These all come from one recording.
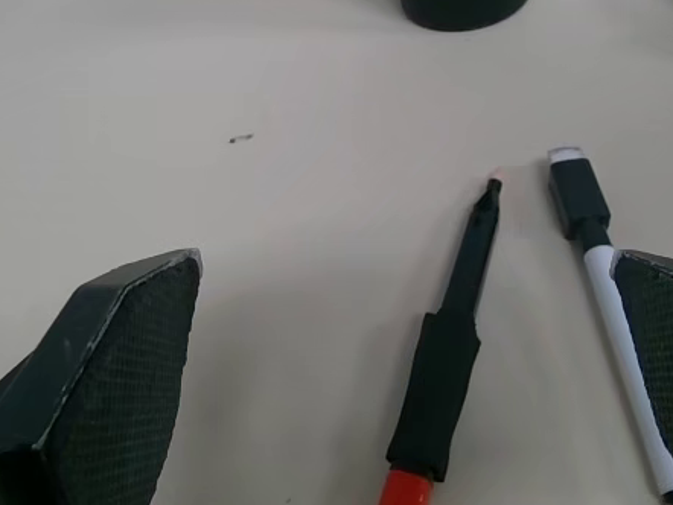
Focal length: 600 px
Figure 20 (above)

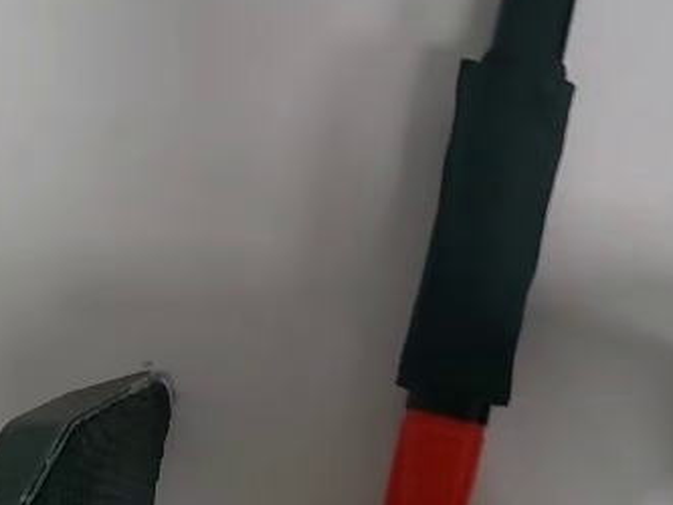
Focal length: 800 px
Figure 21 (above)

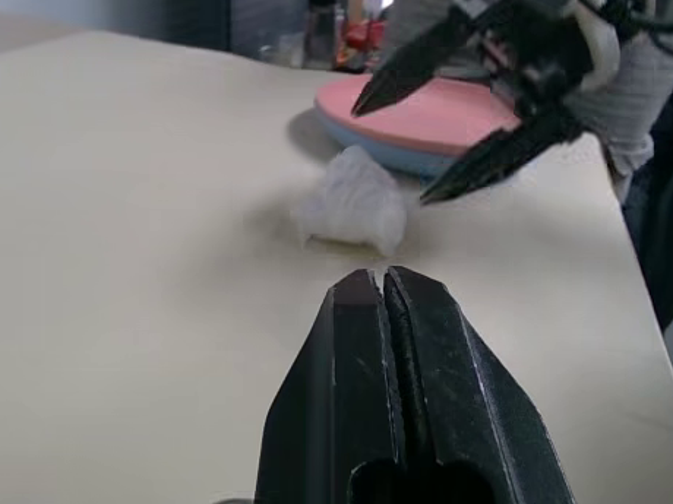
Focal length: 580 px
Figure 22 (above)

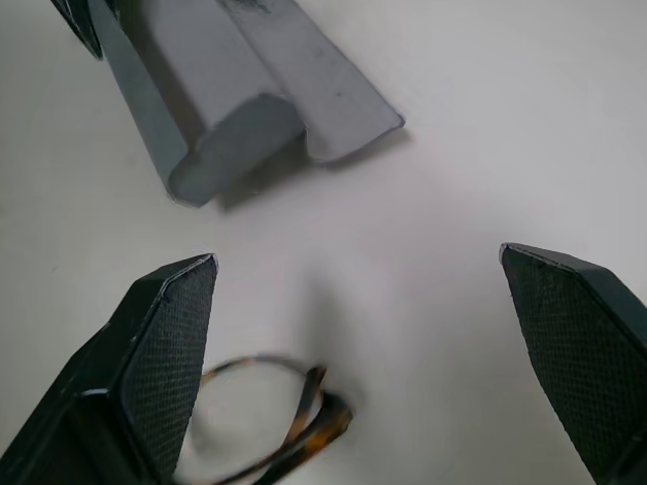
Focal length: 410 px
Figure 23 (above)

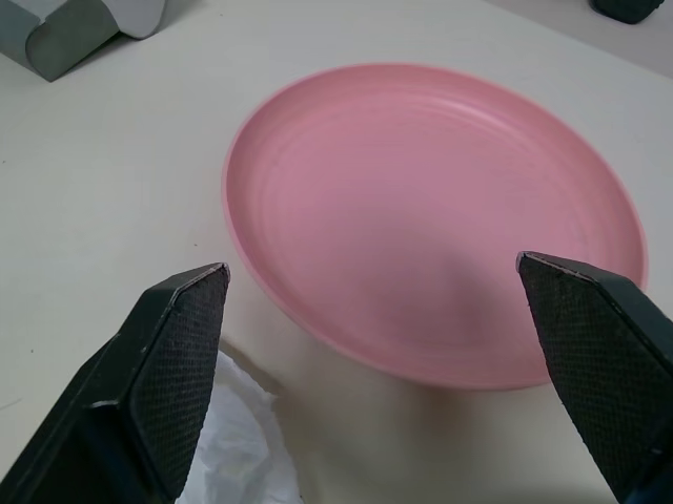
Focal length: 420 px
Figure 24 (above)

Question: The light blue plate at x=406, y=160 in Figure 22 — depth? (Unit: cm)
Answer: 39.6 centimeters.

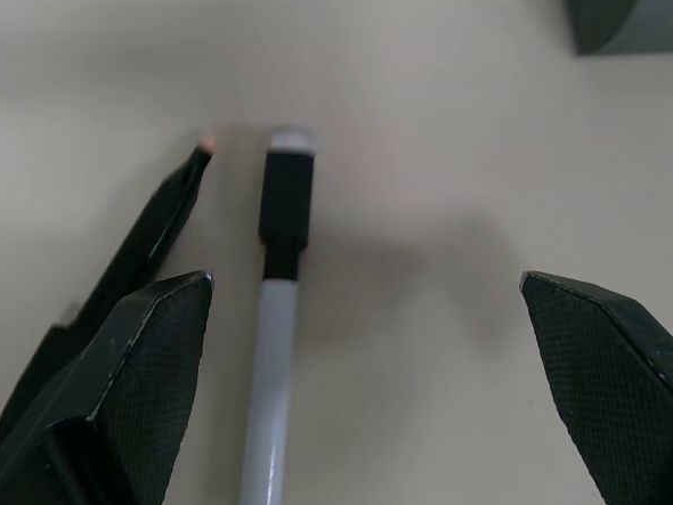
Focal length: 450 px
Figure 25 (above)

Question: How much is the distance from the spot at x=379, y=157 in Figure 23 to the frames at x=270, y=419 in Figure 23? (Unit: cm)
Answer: 12.6 centimeters.

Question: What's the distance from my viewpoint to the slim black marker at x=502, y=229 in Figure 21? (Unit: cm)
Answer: 9.7 centimeters.

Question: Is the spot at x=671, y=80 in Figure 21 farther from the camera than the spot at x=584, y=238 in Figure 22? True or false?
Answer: False.

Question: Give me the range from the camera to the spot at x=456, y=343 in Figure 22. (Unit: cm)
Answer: 7.1 centimeters.

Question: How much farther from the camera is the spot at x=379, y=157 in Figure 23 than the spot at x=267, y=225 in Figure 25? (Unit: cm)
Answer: 7.9 centimeters.

